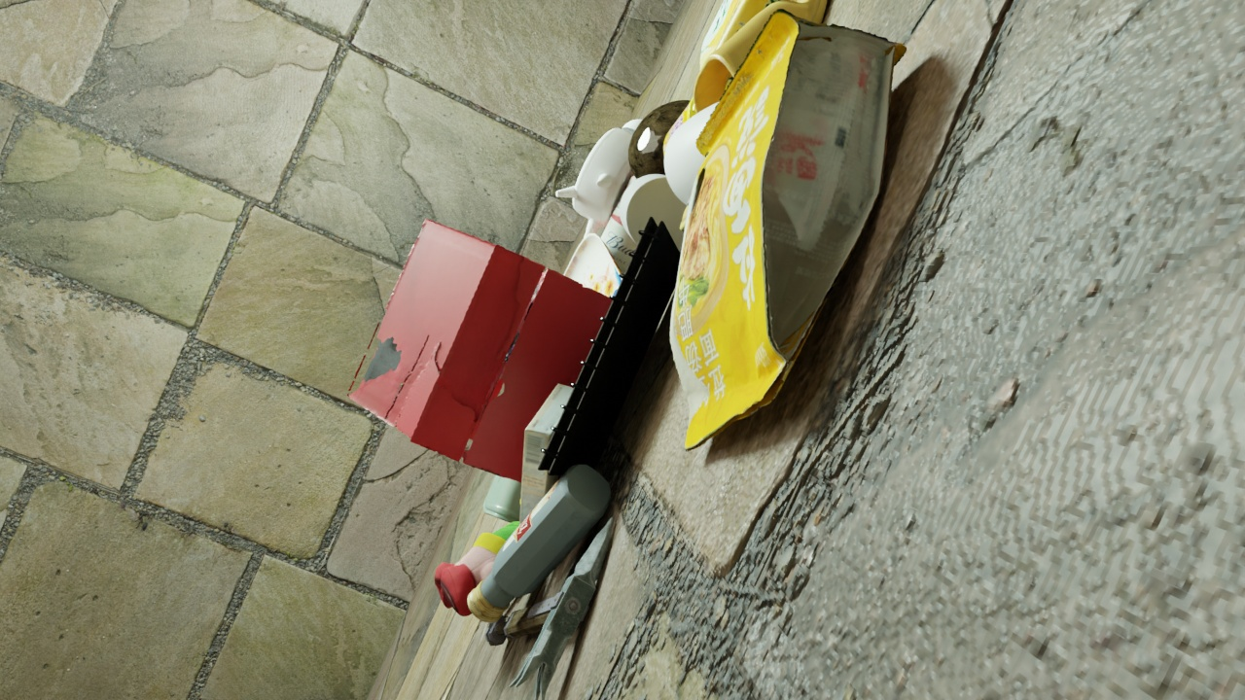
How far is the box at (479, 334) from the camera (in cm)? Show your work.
Endpoints: (517, 254), (431, 449)
True span ≈ 21.7 cm
Span in the image = √((517 - 431)² + (449 - 254)²) = 213 px
Focal length ≈ 890 px
Depth = focal length × true span / span in the image = 890 × 21.7 / 213 = 90.7 cm
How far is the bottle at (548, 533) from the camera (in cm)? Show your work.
Endpoints: (602, 475), (473, 616)
True span ≈ 16.4 cm
Span in the image = √((602 - 473)² + (616 - 475)²) = 191 px
Depth = focal length × true span / span in the image = 890 × 16.4 / 191 = 76.4 cm
